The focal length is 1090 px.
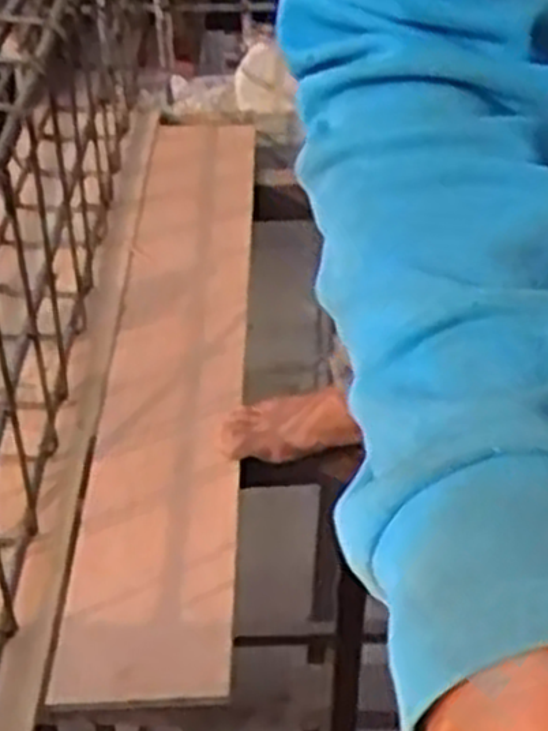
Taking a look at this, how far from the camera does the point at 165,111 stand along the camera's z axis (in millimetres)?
1900

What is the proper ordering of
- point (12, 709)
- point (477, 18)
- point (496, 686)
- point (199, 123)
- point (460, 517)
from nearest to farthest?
point (496, 686), point (460, 517), point (477, 18), point (12, 709), point (199, 123)

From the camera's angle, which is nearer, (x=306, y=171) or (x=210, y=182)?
(x=306, y=171)

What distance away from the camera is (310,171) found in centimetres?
34.8

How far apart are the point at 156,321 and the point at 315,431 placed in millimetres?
313

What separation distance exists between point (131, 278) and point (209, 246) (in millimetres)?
129

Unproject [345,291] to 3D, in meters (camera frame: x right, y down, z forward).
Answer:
(0.022, -0.022, 0.328)

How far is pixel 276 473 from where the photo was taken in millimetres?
1214

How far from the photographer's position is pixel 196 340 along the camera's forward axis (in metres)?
1.320

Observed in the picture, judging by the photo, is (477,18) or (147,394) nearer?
(477,18)

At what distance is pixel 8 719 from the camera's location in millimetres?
895

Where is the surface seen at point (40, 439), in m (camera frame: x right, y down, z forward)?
(-0.252, 0.081, 1.204)

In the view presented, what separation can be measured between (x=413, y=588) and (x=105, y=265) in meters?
1.214

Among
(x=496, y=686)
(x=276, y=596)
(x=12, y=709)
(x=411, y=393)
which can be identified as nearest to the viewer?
(x=496, y=686)

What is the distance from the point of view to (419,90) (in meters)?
0.329

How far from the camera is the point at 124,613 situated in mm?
994

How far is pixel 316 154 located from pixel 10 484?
836mm

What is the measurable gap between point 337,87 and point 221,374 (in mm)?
921

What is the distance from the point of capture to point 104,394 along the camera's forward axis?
1251 mm

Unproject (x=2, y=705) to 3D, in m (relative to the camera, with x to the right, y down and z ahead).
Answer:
(-0.222, 0.279, 0.903)

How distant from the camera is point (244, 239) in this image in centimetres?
153.4

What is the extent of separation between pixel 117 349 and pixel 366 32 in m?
1.002

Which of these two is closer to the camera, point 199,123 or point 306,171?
point 306,171
